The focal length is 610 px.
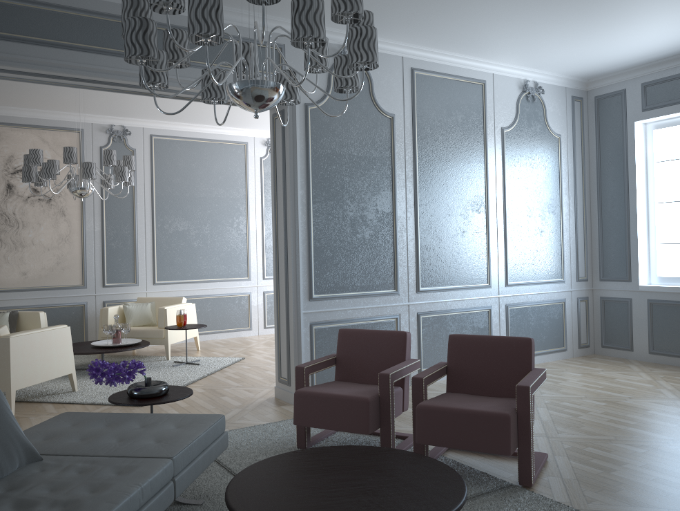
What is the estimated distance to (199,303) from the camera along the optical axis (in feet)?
25.5

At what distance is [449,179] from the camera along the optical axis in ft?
17.1

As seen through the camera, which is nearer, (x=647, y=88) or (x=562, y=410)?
(x=562, y=410)

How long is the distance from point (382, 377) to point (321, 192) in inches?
70.4

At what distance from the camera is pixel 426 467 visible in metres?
2.42

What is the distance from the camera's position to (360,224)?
4.71 metres

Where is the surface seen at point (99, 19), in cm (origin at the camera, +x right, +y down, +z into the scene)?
(-147, -144, 369)

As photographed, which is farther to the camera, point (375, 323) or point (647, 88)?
point (647, 88)

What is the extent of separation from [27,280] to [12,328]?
775mm

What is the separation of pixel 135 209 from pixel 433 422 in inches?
217

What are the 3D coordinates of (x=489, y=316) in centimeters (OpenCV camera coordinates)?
(132, 54, 543)

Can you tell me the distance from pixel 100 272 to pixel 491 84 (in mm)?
4810

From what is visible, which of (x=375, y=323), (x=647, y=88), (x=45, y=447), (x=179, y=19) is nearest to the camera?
(x=45, y=447)

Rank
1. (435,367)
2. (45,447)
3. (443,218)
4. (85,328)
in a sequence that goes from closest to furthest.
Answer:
1. (45,447)
2. (435,367)
3. (443,218)
4. (85,328)

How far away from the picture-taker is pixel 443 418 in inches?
112

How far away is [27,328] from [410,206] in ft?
13.5

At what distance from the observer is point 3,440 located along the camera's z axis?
2038 mm

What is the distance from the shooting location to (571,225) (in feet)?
19.9

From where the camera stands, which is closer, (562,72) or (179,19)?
(179,19)

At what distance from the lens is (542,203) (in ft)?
19.1

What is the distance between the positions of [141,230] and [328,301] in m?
3.73

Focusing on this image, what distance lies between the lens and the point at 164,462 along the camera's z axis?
215 centimetres

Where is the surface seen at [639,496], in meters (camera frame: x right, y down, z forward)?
(1.30, 1.05, 2.68)
